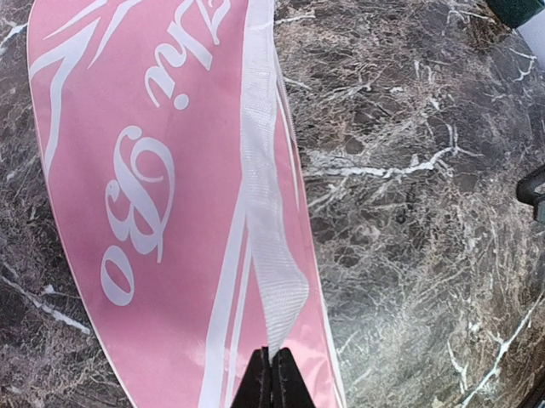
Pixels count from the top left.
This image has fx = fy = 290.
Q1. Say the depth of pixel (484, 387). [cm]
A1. Approx. 19.9 cm

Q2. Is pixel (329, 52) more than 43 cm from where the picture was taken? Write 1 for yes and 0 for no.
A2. 0

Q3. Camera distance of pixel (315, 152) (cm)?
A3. Approx. 20.7 cm

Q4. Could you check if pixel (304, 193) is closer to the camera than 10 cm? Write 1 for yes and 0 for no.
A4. 0

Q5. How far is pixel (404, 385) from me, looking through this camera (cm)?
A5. Approx. 18.7 cm

